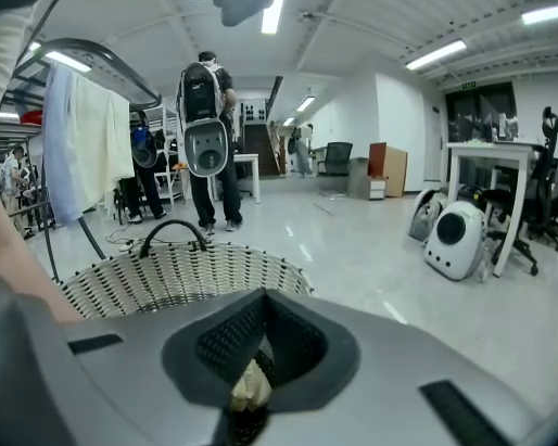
Input: Tell me the distance from the camera to point (324,168). Answer in meters.
Output: roughly 3.10 m
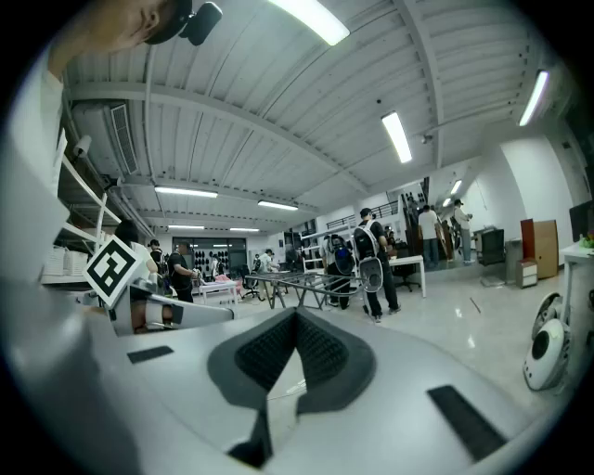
Input: Tell me the distance from the camera to point (410,286). Answer in meters.
Output: roughly 2.78 m
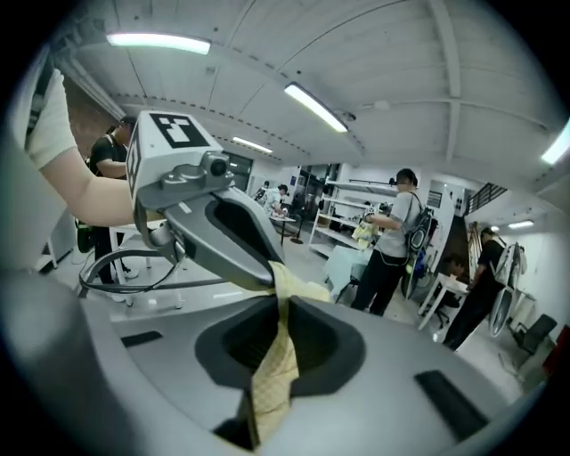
Input: Tell me the distance from the camera to point (398,253). Answer in meters.
Output: roughly 1.01 m
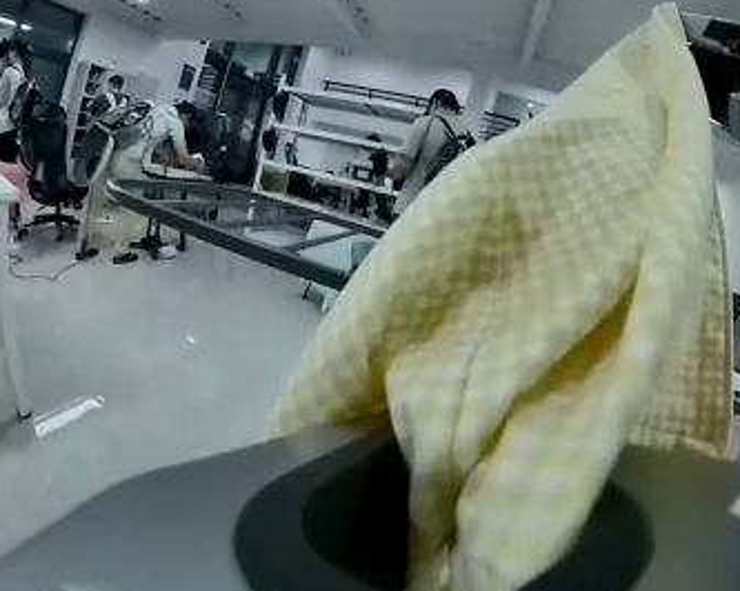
Input: Tell me the distance from the camera to point (398,27). Answer in meters.
Output: roughly 3.10 m
